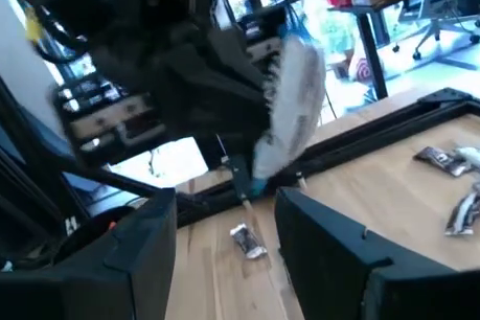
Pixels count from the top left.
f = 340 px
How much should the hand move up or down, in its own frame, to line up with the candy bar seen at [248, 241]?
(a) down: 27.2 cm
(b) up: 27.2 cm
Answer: a
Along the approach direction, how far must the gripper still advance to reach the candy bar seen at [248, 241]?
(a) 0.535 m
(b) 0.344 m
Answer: b
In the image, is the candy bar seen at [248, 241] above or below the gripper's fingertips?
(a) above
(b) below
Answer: b
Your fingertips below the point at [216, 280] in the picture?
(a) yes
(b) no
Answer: b
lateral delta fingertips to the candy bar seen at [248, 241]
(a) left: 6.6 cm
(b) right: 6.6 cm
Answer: b
